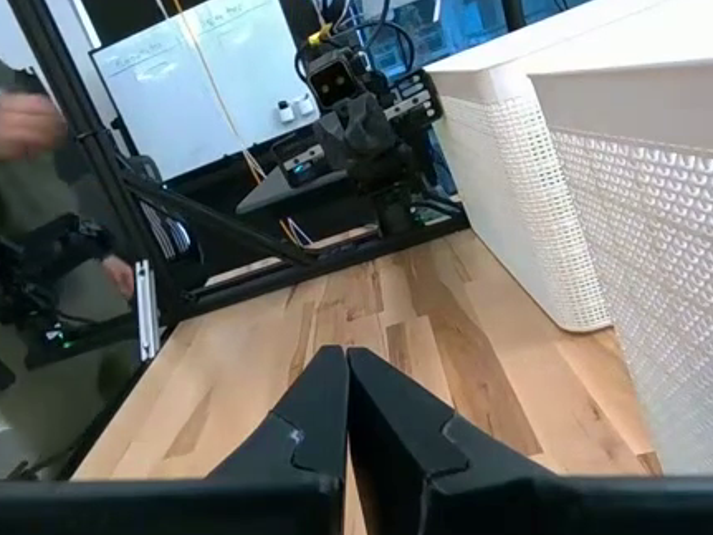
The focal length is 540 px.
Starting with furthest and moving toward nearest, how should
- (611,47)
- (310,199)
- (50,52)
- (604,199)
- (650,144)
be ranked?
(310,199)
(50,52)
(611,47)
(604,199)
(650,144)

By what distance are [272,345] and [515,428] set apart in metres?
0.317

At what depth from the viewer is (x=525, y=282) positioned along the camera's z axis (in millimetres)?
505

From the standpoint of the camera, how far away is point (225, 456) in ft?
1.433

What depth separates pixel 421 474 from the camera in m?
0.062

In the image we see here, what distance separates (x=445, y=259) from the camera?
26.36 inches

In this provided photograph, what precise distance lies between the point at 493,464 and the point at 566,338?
40.0 centimetres

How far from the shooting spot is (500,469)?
0.062 metres

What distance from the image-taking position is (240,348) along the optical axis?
0.628 m

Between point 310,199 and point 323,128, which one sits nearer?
point 323,128

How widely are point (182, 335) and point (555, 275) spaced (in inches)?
20.17

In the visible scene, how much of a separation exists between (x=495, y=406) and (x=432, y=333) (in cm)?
13.3

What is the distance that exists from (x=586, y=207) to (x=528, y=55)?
0.153 meters

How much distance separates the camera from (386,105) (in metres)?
0.595

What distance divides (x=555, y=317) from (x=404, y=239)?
1.067 feet

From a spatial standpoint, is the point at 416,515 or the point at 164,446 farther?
the point at 164,446

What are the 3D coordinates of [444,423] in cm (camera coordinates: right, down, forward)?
(1.2, 2.1, 7.4)

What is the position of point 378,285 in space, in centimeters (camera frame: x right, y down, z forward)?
(2.5, 2.2, 66.5)

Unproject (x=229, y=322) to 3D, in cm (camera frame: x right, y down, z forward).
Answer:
(-17.6, 7.5, 72.3)

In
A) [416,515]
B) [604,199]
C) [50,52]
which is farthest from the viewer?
[50,52]

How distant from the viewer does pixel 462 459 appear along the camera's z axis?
6.4 centimetres

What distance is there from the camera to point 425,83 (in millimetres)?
575

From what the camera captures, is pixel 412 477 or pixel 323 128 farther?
pixel 323 128
